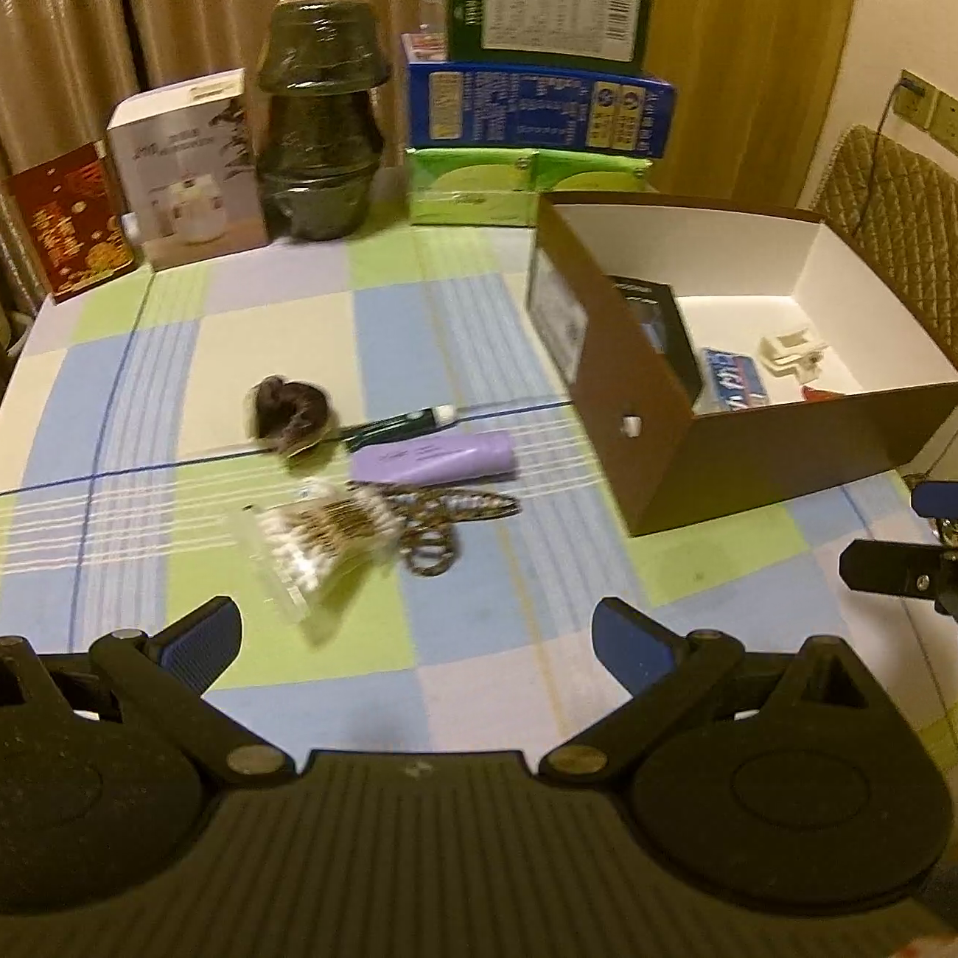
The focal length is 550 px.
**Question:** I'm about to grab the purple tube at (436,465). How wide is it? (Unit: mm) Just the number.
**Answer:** 35

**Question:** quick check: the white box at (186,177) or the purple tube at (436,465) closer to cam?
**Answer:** purple tube

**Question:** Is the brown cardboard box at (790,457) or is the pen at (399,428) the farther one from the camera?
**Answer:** pen

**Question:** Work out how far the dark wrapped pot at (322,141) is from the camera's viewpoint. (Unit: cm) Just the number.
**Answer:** 45.2

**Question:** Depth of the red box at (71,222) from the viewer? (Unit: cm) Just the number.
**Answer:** 44.0

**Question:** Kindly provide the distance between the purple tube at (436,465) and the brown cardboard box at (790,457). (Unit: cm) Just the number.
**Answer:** 23.7

